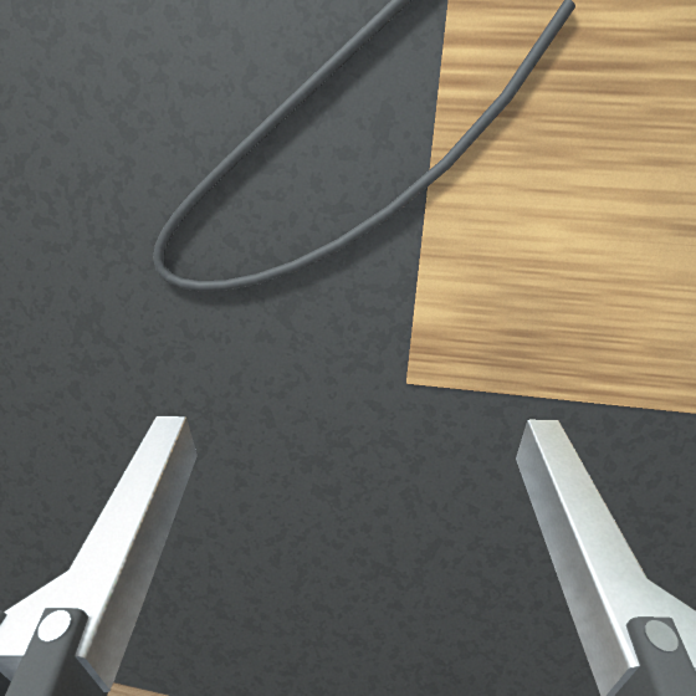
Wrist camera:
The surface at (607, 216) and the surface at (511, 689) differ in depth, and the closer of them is the surface at (607, 216).
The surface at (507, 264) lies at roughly 0.208m from the camera.
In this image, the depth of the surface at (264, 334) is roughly 0.232m.
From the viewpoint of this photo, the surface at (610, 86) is 0.184m away.
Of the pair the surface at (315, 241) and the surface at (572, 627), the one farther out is the surface at (572, 627).
